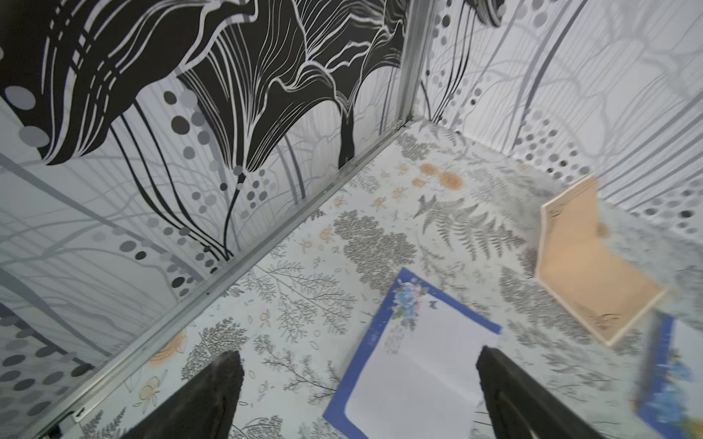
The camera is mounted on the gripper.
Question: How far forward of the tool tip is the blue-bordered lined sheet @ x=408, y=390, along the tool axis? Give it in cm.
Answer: 8.0

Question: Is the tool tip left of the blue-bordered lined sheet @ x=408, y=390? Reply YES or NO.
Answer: YES.

